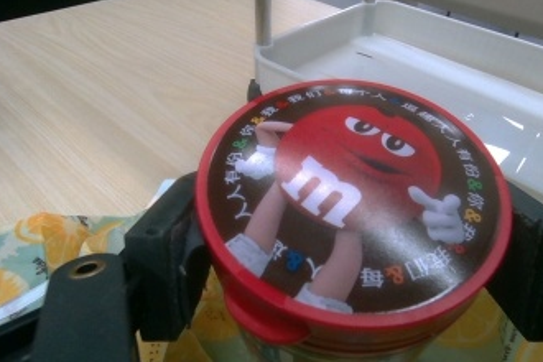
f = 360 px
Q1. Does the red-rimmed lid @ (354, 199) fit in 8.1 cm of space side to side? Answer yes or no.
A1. yes

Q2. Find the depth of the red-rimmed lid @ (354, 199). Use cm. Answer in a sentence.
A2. The red-rimmed lid @ (354, 199) sits about 7.3 cm away.

